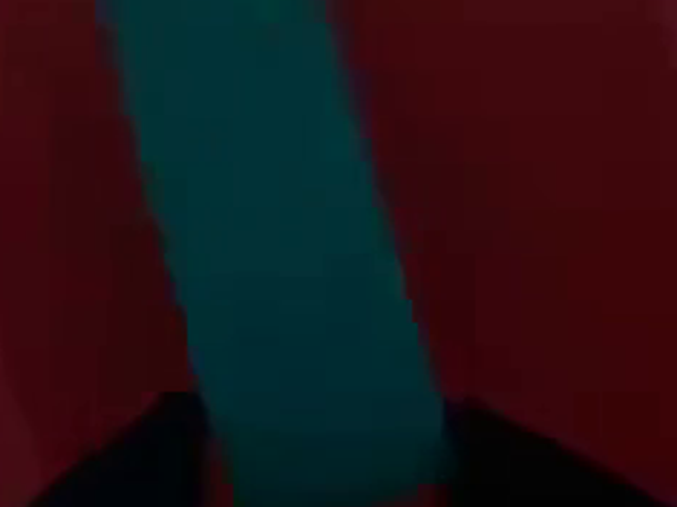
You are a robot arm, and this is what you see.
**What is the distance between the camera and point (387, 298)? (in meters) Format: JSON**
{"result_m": 0.100}

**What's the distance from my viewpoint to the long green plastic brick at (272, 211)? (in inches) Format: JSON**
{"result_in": 3.9}

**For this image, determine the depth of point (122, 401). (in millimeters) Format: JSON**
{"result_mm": 141}

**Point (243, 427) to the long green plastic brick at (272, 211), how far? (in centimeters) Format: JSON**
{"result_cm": 2.3}

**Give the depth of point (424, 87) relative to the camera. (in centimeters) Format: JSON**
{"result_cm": 13.7}

